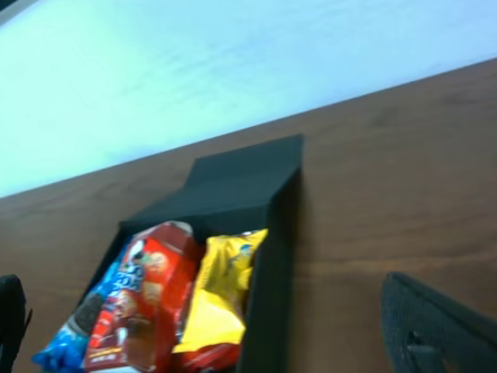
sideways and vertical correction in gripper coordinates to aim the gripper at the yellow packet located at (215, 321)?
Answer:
Right by 1.4 centimetres, then down by 14.5 centimetres.
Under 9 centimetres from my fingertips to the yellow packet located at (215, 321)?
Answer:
No.
